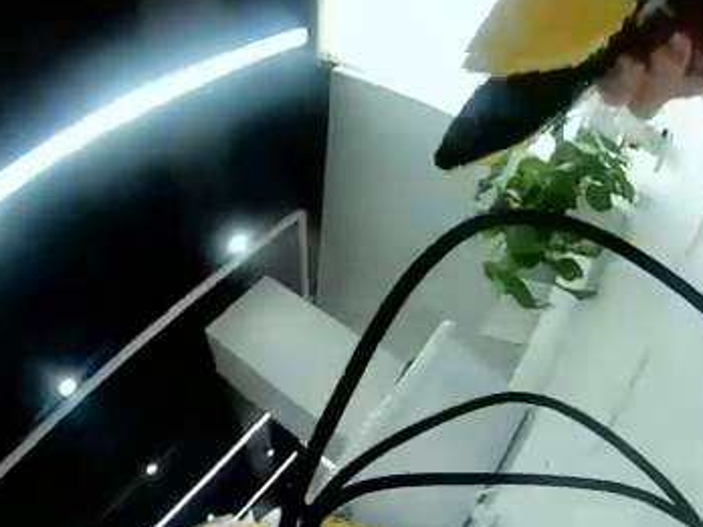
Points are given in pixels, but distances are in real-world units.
A straight line from the point at column 217, row 338 to the point at column 635, row 318 would be 3.13 m long.
A straight line from the point at column 546, row 360 to the point at column 71, row 118 would be 2.22 m long.
The depth of the point at column 635, row 318 is 0.46 m.
Along the camera's viewing axis, the point at column 546, row 360 is 0.87 m out.
